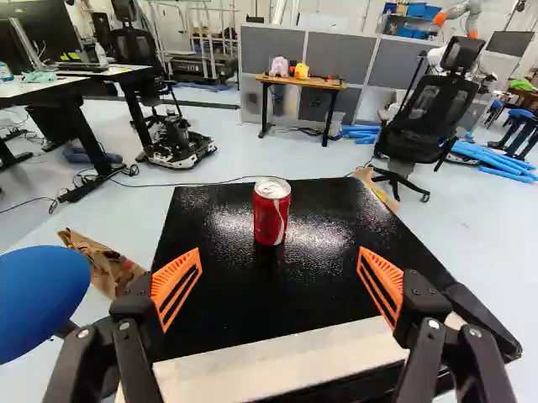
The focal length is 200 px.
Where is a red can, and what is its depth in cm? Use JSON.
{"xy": [271, 212], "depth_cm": 29.6}
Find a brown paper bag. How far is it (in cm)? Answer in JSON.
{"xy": [105, 264], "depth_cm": 89.1}
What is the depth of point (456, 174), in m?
2.336
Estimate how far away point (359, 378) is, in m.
0.219
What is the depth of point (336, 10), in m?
5.451
